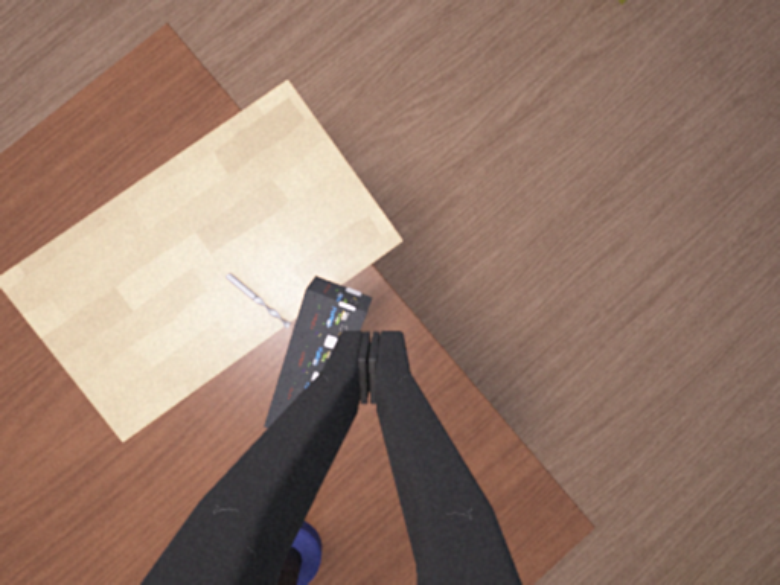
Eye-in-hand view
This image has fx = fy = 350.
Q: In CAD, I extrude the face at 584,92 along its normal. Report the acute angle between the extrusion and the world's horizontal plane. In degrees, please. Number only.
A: 90
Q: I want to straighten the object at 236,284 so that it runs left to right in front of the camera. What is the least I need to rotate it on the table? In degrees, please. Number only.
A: 40
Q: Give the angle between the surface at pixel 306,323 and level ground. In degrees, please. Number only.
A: 27
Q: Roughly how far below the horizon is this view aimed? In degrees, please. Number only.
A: 86
